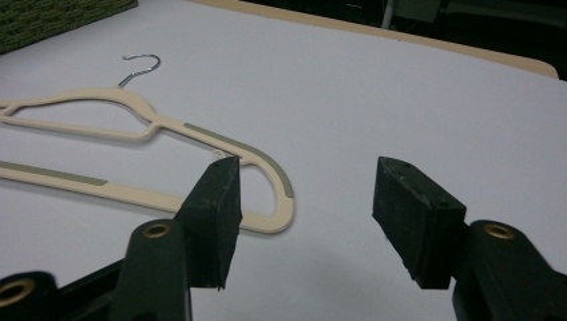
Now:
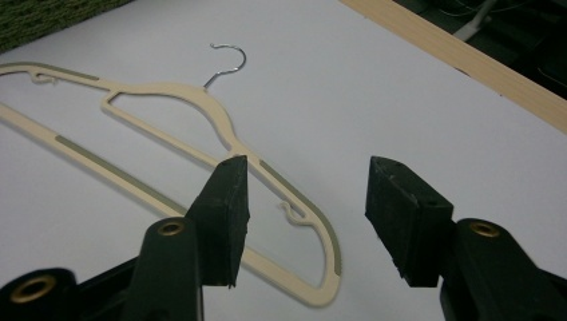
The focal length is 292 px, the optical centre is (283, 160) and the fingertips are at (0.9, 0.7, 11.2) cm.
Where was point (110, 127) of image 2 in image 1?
[9, 136]
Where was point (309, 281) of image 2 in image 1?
[262, 213]
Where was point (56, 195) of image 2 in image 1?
out of view
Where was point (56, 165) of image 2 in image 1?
out of view
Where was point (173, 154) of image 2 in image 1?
[85, 141]
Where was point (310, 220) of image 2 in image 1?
[249, 159]
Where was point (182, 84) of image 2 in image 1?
[93, 88]
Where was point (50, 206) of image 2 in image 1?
out of view
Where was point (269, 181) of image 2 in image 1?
[197, 138]
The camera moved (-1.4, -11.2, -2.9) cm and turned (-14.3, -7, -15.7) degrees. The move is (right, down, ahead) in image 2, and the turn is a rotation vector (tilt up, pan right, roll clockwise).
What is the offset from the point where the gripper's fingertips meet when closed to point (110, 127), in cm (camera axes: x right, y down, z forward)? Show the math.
Match in image 1: (9, 136)
Lens distortion: small
With the camera's turn undone = (9, 136) rotated by (14.3, 7, 15.7) degrees = (76, -3)
Parallax in y = -3 − 127 = -130 px
Pixels from centre = -3 − 160 = -163 px
Depth = (focal length × move down − pixels from centre × move ahead) ÷ parallax = (292 × (-11.2) − (-163) × (-2.9)) ÷ (-130) = (-3270.4 − 472.7) ÷ (-130) = -3743.1 ÷ (-130) = 28.8 cm
Right of the camera = (x − centre x) × depth ÷ focal length = (110 − 283) × 28.8 ÷ 292 = -17.1 cm
Down from the camera = (y − centre y) × depth ÷ focal length = (127 − 160) × 28.8 ÷ 292 = -3.3 cm
Offset = (right, down, depth) − fingertips = (-17.1, -3.3, 28.8) − (0.9, 0.7, 11.2) = (-18.0, -4.0, 17.6) cm
If I closed now, would that point be between the fingertips? no
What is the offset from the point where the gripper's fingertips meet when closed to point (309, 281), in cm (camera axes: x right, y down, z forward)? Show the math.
Match in image 1: (262, 213)
Lens distortion: small
With the camera's turn undone = (262, 213) rotated by (14.3, 7, 15.7) degrees = (294, 138)
Parallax in y = 138 − 281 = -143 px
Pixels from centre = 138 − 160 = -22 px
Depth = (focal length × move down − pixels from centre × move ahead) ÷ parallax = (292 × (-11.2) − (-22) × (-2.9)) ÷ (-143) = (-3270.4 − 63.8) ÷ (-143) = -3334.2 ÷ (-143) = 23.3 cm
Right of the camera = (x − centre x) × depth ÷ focal length = (309 − 283) × 23.3 ÷ 292 = 2.1 cm
Down from the camera = (y − centre y) × depth ÷ focal length = (281 − 160) × 23.3 ÷ 292 = 9.7 cm
Offset = (right, down, depth) − fingertips = (2.1, 9.7, 23.3) − (0.9, 0.7, 11.2) = (1.2, 9.0, 12.1) cm
If I closed now, would that point be between the fingertips? no
